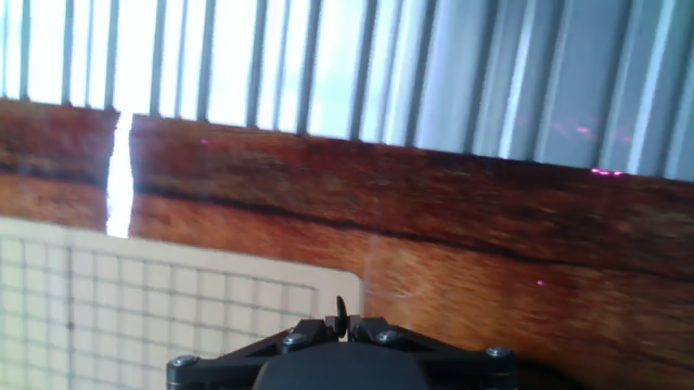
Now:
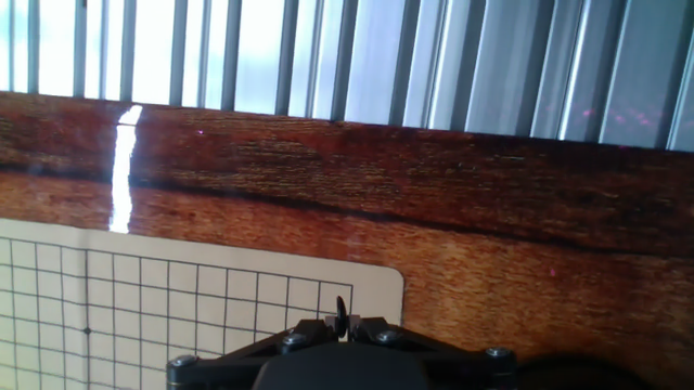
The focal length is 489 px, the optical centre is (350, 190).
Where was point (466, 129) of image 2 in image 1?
[420, 146]
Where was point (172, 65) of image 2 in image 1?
[154, 79]
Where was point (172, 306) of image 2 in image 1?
[148, 304]
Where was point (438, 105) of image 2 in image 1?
[393, 123]
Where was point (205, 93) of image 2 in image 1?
[181, 105]
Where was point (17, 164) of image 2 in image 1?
[9, 165]
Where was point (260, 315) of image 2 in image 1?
[230, 315]
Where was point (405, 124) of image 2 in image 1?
[363, 139]
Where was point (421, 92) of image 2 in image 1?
[379, 111]
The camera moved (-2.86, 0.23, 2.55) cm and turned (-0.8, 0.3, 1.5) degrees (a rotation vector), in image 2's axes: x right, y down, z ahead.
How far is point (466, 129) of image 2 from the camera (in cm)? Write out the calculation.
In image 1: (420, 146)
Lens distortion: small
Corrected for the turn = (420, 146) rotated by (0.8, -0.3, -1.5) degrees = (416, 137)
Shift in x = 416 - 466 = -50 px
Pixels from centre = 416 - 350 = 66 px
Depth = (focal length * move right - pixels from centre * move ahead) / shift = (489 * (-2.86) - 66 * 2.55) / (-50) = (-1398.54 - 168.3) / (-50) = -1566.84 / (-50) = 31.3 cm
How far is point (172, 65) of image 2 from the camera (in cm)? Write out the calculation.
In image 1: (154, 79)
Lens distortion: small
Corrected for the turn = (154, 79) rotated by (0.8, -0.3, -1.5) degrees = (147, 77)
Shift in x = 147 - 172 = -25 px
Pixels from centre = 147 - 350 = -203 px
Depth = (focal length * move right - pixels from centre * move ahead) / shift = (489 * (-2.86) - (-203) * 2.55) / (-25) = (-1398.54 - (-517.65)) / (-25) = -880.89 / (-25) = 35.2 cm
